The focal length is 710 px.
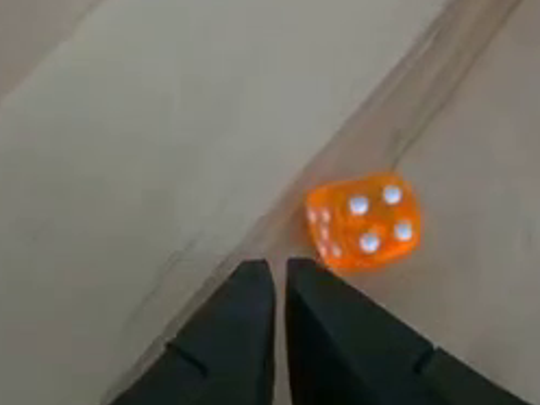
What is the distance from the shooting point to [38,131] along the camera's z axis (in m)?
0.110

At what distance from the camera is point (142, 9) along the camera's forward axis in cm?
11.6

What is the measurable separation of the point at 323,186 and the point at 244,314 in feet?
0.142

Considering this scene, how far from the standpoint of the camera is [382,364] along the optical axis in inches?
2.87

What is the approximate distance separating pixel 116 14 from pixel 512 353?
9.4 centimetres

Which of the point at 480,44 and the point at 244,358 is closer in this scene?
the point at 244,358

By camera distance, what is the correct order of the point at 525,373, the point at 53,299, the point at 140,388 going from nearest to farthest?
the point at 140,388, the point at 53,299, the point at 525,373

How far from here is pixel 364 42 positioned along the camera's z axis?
128mm

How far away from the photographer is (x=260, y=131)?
0.121 meters

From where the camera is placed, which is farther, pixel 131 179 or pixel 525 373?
pixel 525 373

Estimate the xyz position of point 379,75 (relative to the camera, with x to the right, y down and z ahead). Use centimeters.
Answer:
(2.0, -2.3, 12.9)

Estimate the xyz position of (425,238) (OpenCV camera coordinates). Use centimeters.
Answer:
(2.8, 0.6, 13.0)

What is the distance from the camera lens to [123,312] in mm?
113

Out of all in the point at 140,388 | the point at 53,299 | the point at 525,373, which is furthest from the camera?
the point at 525,373

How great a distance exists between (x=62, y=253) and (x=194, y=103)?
0.033m

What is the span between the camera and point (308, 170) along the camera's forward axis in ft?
0.406

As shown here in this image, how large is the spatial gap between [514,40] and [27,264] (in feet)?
0.324

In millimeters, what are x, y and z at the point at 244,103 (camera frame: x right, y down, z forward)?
(-5, -17, 121)

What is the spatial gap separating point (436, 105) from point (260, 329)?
0.068 meters

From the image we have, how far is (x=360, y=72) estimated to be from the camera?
0.419 ft

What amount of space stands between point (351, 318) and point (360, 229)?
0.103ft

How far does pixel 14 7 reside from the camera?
110 mm

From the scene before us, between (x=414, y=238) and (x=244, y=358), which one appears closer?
(x=244, y=358)
